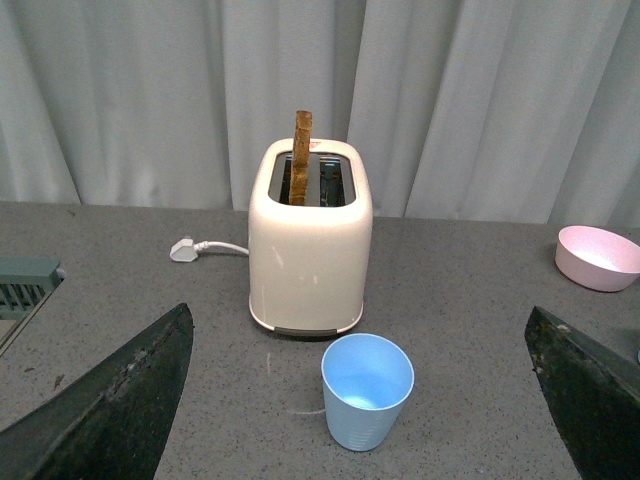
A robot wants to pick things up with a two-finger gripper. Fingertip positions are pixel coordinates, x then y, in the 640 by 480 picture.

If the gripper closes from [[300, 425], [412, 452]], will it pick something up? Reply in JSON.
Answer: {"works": false, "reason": "slips"}

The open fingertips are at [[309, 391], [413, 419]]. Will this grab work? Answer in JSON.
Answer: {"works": true}

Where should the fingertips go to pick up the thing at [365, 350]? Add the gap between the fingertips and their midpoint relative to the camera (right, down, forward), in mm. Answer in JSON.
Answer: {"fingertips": [[314, 377], [414, 400]], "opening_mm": 90, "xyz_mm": [39, 126, 352]}

